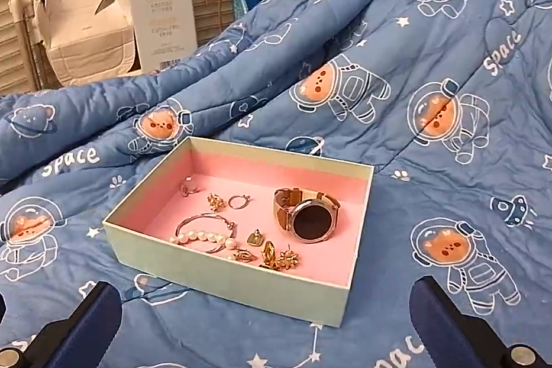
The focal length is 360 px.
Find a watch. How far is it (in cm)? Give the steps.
Pixel: (307, 216)
Opposite edges: (274, 210), (336, 221)
Apparent size = √((336 − 274)² + (221 − 210)²) = 63 px
Physical size ≈ 5.5 cm
Distance from the camera = focal length × physical size / apparent size = 360 × 5.5 / 63 = 31.4 cm
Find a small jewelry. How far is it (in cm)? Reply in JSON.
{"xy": [219, 245], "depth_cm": 32.1}
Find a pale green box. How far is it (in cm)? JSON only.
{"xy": [261, 287], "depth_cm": 24.5}
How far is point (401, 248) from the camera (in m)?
0.306
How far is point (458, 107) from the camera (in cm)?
36.9
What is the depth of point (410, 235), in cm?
31.7
